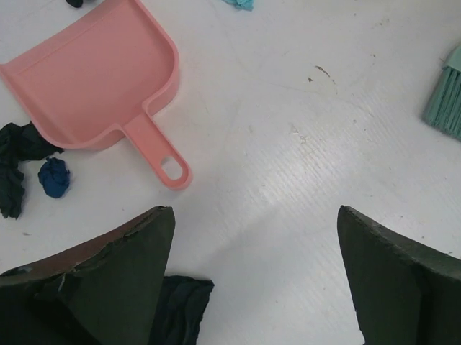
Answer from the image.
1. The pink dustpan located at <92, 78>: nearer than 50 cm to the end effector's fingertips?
yes
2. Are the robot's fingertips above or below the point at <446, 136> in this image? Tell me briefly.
In the image, the robot's fingertips are below the point at <446, 136>.
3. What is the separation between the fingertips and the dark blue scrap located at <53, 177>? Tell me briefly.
Close to 22.2 cm.
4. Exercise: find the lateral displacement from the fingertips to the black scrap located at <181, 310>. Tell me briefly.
6.6 cm left, more or less.
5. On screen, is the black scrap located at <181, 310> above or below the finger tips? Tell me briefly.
In the image, the black scrap located at <181, 310> is below the finger tips.
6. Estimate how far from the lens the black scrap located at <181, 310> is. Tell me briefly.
Maybe 28.0 cm.
